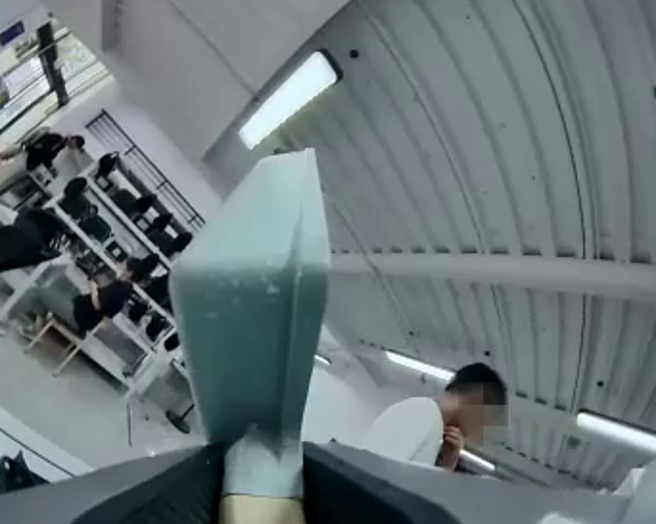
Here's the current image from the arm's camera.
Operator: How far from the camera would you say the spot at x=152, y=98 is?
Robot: The spot at x=152, y=98 sits about 2.95 m away.
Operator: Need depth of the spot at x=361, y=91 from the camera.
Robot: It's 1.91 m away.
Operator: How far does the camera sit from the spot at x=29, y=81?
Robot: Approximately 2.25 m.
